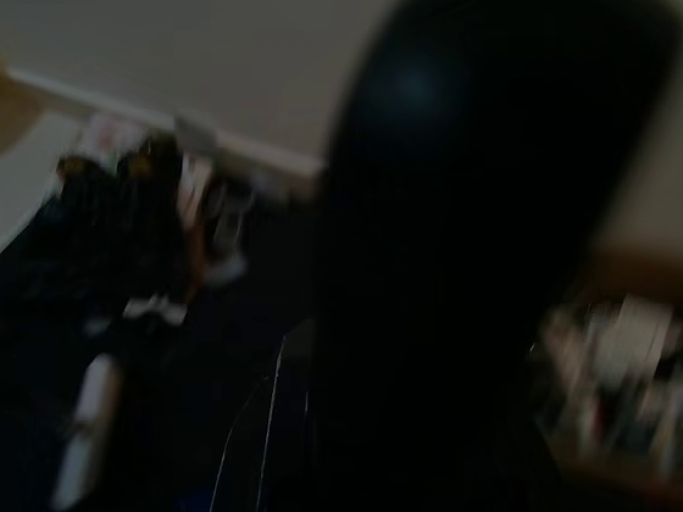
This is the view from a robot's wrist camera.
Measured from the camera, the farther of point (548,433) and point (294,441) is point (548,433).
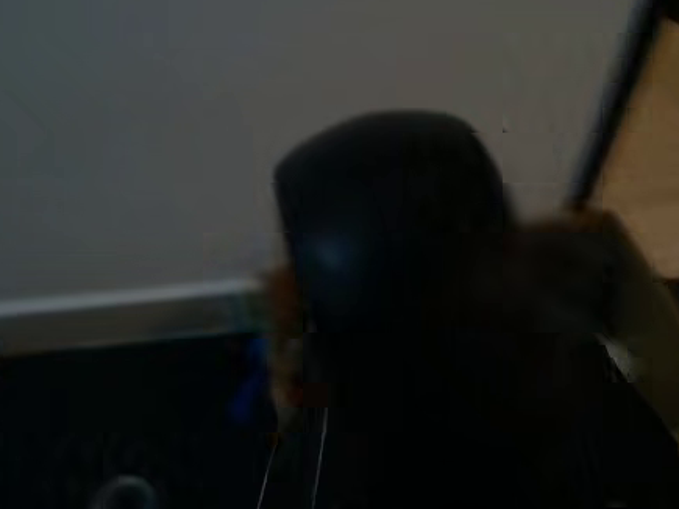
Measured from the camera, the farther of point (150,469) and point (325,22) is point (150,469).
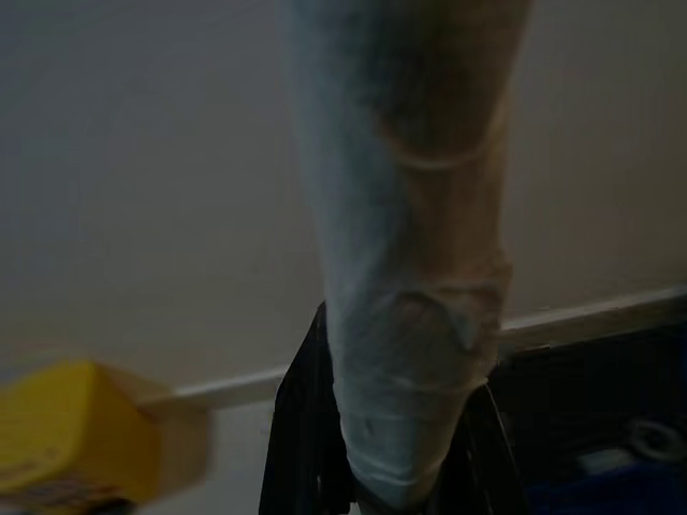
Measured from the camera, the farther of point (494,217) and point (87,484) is point (87,484).
